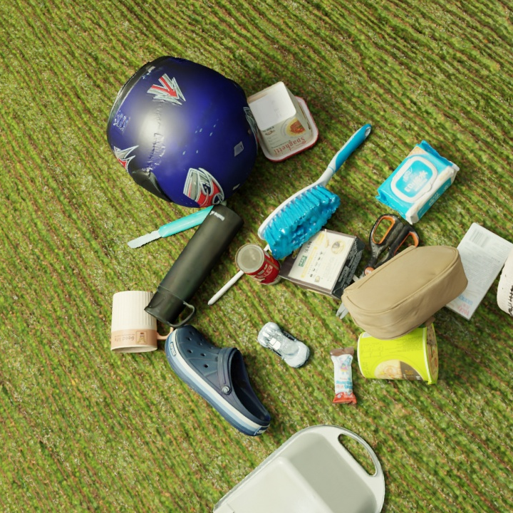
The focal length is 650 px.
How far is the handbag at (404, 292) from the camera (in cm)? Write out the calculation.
Edges: (355, 323), (459, 253)
True span across the line of sight ~ 20.8 cm
Apparent span = sqrt((459 - 355)**2 + (323 - 253)**2) = 125 px
Distance from the camera = focal length * true span / apparent span = 650 * 20.8 / 125 = 108.2 cm
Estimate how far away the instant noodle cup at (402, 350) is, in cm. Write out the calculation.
Edges: (356, 351), (438, 351)
True span across the line of sight ~ 14.0 cm
Apparent span = 438 - 356 = 82 px
Distance from the camera = focal length * true span / apparent span = 650 * 14.0 / 82 = 111.0 cm
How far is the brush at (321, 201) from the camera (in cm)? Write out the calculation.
Edges: (258, 236), (370, 129)
True span across the line of sight ~ 28.8 cm
Apparent span = sqrt((370 - 258)**2 + (236 - 129)**2) = 155 px
Distance from the camera = focal length * true span / apparent span = 650 * 28.8 / 155 = 120.8 cm
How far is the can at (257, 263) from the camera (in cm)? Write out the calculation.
Edges: (238, 250), (277, 279)
True span across the line of sight ~ 9.0 cm
Apparent span = sqrt((277 - 238)**2 + (279 - 250)**2) = 49 px
Distance from the camera = focal length * true span / apparent span = 650 * 9.0 / 49 = 119.4 cm
